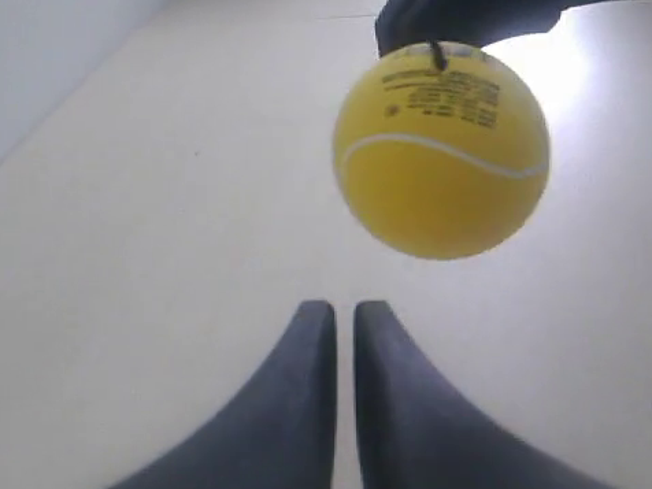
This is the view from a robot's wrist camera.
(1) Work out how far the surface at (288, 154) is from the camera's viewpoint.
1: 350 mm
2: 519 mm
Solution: 2: 519 mm
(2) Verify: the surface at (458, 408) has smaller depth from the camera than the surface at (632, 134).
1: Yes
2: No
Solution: 1: Yes
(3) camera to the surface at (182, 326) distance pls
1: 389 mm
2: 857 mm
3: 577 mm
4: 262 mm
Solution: 1: 389 mm
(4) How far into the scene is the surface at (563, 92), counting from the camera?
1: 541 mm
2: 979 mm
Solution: 1: 541 mm
